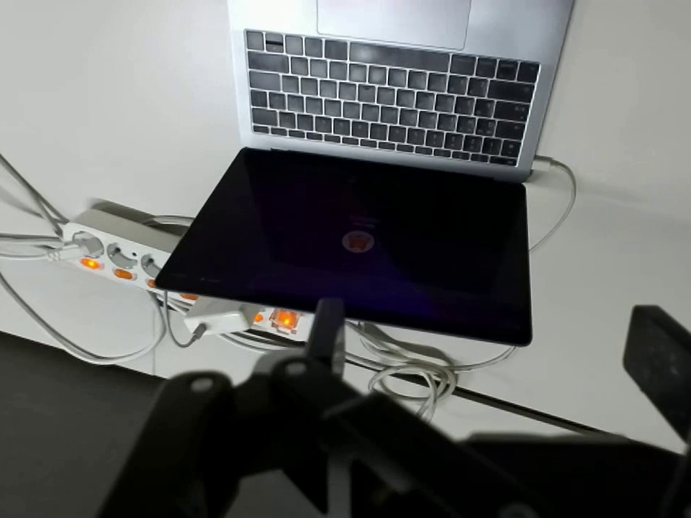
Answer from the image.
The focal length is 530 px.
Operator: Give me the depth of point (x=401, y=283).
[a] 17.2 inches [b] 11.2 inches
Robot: a
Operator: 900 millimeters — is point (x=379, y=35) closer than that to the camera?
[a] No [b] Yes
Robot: b
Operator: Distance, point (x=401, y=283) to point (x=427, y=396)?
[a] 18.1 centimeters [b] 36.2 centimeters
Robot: b
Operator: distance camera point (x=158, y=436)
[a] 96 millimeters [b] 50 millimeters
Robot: a
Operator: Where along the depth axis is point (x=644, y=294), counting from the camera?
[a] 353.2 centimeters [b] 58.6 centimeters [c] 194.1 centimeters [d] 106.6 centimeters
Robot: b
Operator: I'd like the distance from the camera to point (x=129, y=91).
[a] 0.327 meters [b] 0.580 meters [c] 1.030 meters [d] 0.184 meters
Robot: b
